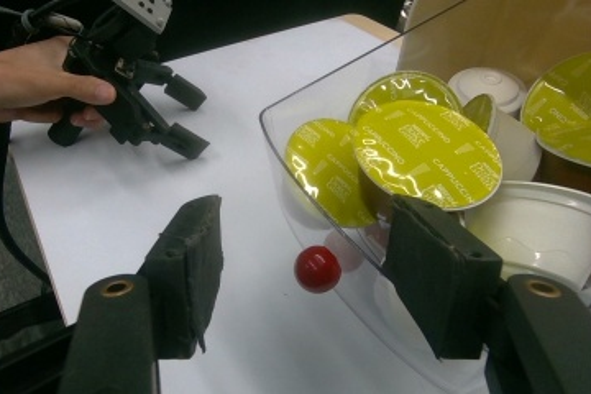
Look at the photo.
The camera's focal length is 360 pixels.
Input: How far into the scene is the white capsule cup, counting from the camera?
Output: 0.119 m.
Input: How far into the scene is the foil capsule marked cappuccino, counting from the camera?
Output: 0.128 m.
Input: How far into the scene is the red knob, counting from the camera?
Output: 0.126 m.
Input: the red knob, width
Output: 0.016 m.
